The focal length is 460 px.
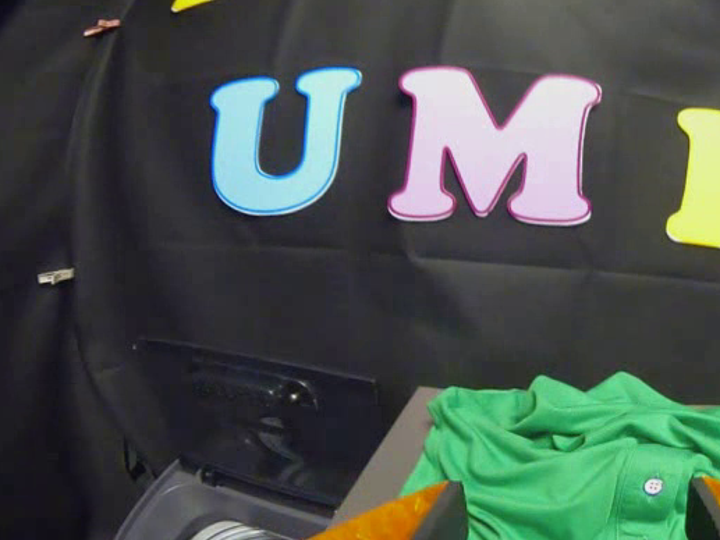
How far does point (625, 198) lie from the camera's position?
0.69 metres

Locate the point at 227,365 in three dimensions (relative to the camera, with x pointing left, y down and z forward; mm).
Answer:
(167, 118, 521)

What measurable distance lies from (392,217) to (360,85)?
0.29m

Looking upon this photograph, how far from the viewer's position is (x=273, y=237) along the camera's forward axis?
2.896 ft

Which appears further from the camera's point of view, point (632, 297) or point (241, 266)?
point (241, 266)

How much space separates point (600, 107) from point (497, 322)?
1.583 feet

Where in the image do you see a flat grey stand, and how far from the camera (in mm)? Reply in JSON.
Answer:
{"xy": [383, 464], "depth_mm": 299}

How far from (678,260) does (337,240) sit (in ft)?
2.06

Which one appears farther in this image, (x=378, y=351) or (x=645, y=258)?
(x=378, y=351)

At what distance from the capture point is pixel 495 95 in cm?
73.4

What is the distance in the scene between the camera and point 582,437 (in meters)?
0.23

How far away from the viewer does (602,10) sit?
650 millimetres

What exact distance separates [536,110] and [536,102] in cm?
1.8

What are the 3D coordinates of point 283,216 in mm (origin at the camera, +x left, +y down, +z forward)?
(154, -114, 871)

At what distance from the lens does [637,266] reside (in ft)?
2.28

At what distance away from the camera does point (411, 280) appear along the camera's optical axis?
81.6cm

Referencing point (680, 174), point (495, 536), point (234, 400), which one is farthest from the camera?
point (680, 174)

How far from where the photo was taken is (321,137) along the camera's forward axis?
0.83 m

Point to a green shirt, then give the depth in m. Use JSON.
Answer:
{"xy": [627, 507], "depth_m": 0.174}
